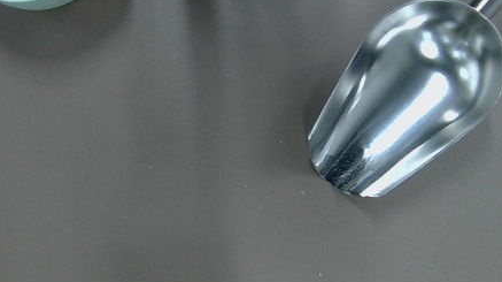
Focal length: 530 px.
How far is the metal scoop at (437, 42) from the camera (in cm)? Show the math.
Actual size ≈ 9.1 cm
Edges: (402, 6), (495, 100)
Size in pixels = √((495 - 402)² + (100 - 6)²) = 132 px
Distance = focal length × actual size / size in pixels = 530 × 9.1 / 132 = 36.5 cm
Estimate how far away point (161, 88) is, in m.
0.430
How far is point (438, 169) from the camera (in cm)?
39.5
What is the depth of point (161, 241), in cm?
41.9
